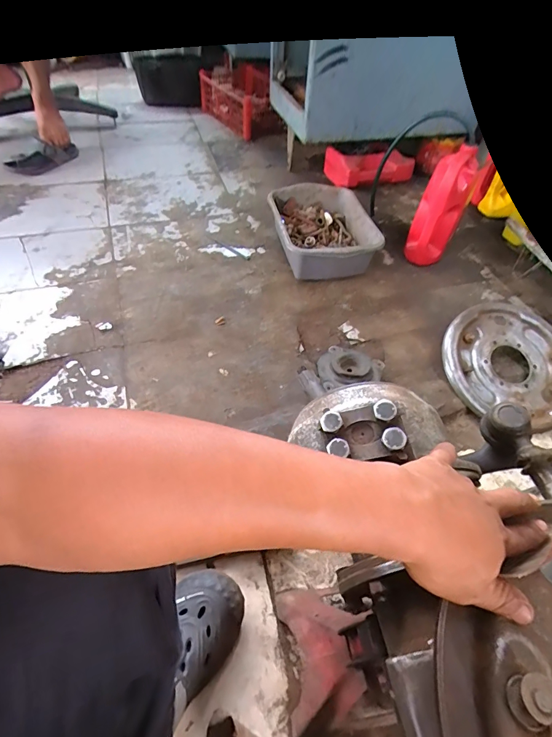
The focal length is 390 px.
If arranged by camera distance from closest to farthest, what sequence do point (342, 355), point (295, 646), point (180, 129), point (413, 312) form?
point (295, 646)
point (342, 355)
point (413, 312)
point (180, 129)

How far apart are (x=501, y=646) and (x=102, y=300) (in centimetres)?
92.4

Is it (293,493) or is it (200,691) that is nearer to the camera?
(293,493)

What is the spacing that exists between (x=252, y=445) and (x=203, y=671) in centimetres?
44.4

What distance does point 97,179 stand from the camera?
1.081 meters

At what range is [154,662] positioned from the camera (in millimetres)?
240

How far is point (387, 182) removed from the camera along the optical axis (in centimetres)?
116.6

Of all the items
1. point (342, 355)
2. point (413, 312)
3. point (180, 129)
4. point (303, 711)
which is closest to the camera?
point (303, 711)

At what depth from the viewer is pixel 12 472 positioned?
6.42 inches

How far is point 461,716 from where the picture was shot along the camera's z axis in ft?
0.804

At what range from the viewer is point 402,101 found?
1.000m

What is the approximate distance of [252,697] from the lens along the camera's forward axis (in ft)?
1.677

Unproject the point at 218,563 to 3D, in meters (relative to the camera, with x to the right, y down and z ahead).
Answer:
(-0.091, 0.308, 0.611)

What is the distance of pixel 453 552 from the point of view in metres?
0.226

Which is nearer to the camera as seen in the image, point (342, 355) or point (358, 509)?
point (358, 509)

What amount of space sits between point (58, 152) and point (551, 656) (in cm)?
123.2

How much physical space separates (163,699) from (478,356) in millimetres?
783

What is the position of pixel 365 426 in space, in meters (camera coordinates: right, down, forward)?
(0.075, 0.048, 0.324)

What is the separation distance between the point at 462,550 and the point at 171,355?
718mm

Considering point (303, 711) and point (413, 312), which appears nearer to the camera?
point (303, 711)

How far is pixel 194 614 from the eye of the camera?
521 mm

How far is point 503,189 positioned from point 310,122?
1.842ft

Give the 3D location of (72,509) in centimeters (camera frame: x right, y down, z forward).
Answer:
(-8.8, 6.1, 16.8)
